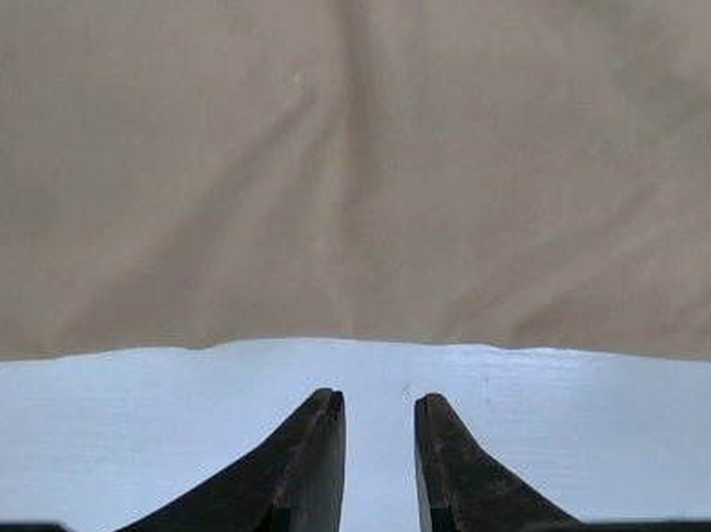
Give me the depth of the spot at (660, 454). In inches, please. Approx. 10.8in.
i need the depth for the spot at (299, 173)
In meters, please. Approx. 0.237m.
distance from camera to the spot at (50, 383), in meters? Approx. 0.250m.
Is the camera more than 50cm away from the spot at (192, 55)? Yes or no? No.
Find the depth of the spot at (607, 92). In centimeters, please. Approx. 23.7cm.
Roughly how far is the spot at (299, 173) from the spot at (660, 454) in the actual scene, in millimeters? Approx. 180mm.
